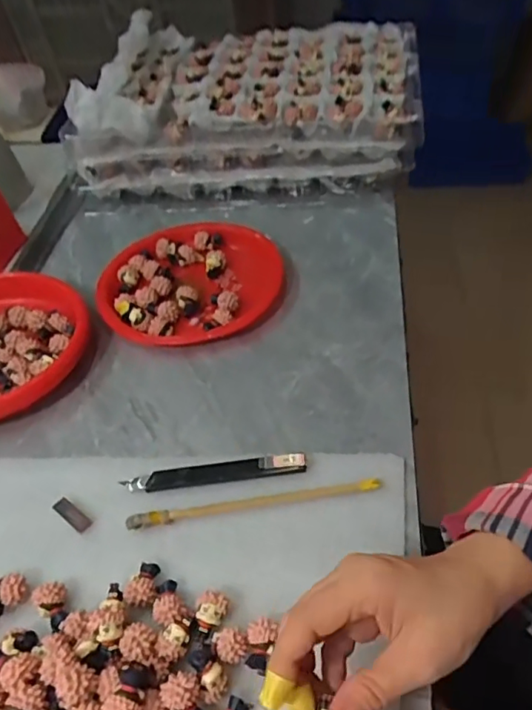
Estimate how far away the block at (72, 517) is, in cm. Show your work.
Edges: (57, 500), (88, 529)
Real size across the view: about 3.1 cm
Size in the image = sqrt((88 - 57)^2 + (529 - 500)^2) = 42 px
Focal length: about 550 px
Depth = focal length * real size / size in the image = 550 * 3.1 / 42 = 40.6 cm
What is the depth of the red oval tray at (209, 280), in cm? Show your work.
Edges: (96, 304), (284, 266)
Real size across the view: about 19.3 cm
Size in the image = sqrt((284 - 96)^2 + (304 - 266)^2) = 192 px
Depth = focal length * real size / size in the image = 550 * 19.3 / 192 = 55.3 cm
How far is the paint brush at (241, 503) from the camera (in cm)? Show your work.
Edges: (125, 523), (383, 484)
Real size across the view: about 18.7 cm
Size in the image = sqrt((383 - 125)^2 + (523 - 484)^2) = 261 px
Depth = focal length * real size / size in the image = 550 * 18.7 / 261 = 39.4 cm
